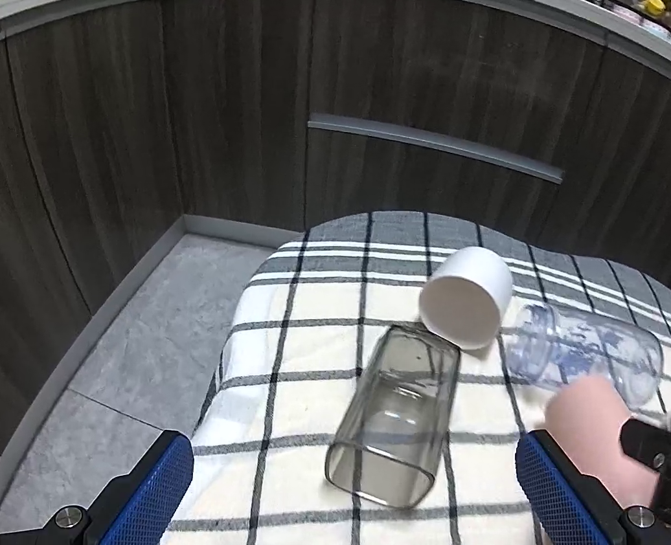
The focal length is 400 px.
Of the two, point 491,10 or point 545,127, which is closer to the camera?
point 491,10

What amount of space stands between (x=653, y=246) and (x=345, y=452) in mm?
992

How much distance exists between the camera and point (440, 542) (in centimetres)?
18.9

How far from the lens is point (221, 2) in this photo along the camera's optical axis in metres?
0.718

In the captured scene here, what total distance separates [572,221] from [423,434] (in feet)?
2.803

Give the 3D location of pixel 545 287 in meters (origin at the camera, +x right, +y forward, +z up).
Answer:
(0.218, 0.375, -0.011)

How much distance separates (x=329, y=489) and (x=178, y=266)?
100.5cm

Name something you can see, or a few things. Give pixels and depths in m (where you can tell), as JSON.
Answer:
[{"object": "white cup", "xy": [466, 296], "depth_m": 0.280}, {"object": "jar", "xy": [592, 349], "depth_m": 0.248}, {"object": "grey floor", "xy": [113, 361], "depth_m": 0.836}, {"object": "smoky glass", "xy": [395, 415]}, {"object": "pink cup", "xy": [592, 433], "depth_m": 0.191}]

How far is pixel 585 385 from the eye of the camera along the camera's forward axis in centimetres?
22.2

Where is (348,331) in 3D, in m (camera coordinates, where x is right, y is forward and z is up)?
(0.010, 0.314, -0.046)

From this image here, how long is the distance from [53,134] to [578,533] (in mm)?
847

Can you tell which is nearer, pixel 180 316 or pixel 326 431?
pixel 326 431

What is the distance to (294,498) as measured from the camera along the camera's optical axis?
0.681ft

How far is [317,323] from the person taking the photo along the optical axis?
0.319 meters

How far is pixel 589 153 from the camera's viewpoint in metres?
0.722

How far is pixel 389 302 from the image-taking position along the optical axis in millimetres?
342

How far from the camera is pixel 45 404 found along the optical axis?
0.668 m

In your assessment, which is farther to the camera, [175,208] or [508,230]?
[175,208]
